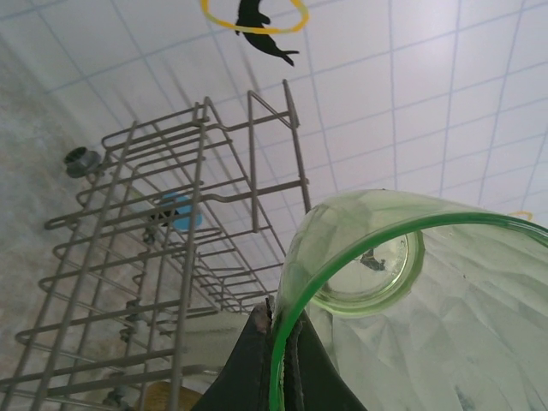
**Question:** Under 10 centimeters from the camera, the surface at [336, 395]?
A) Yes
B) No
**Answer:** A

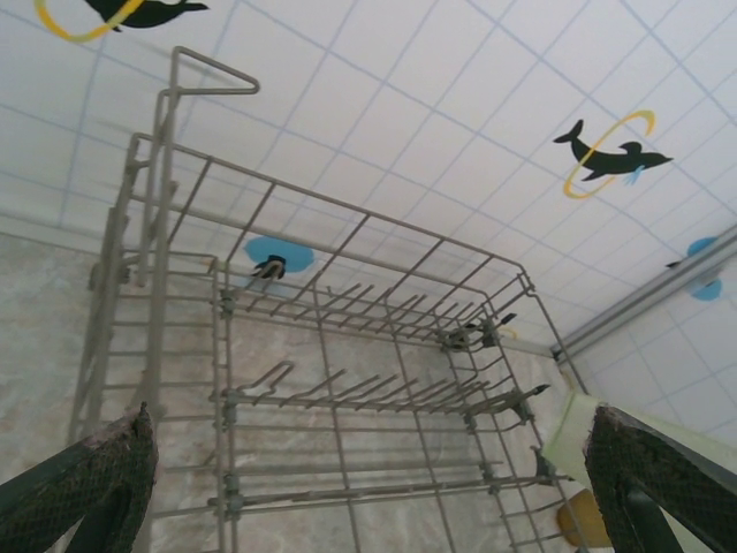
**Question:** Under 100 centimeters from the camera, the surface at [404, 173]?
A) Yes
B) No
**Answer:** A

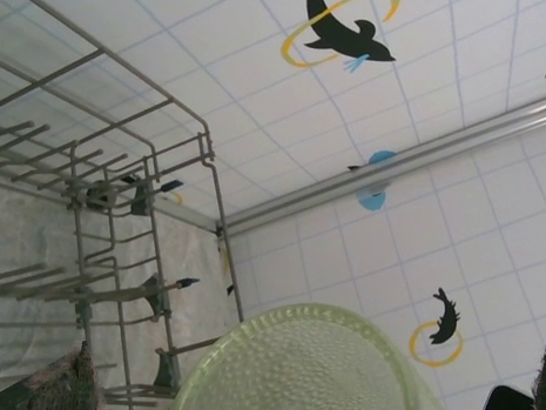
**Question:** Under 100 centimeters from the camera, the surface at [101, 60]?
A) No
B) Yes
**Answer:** B

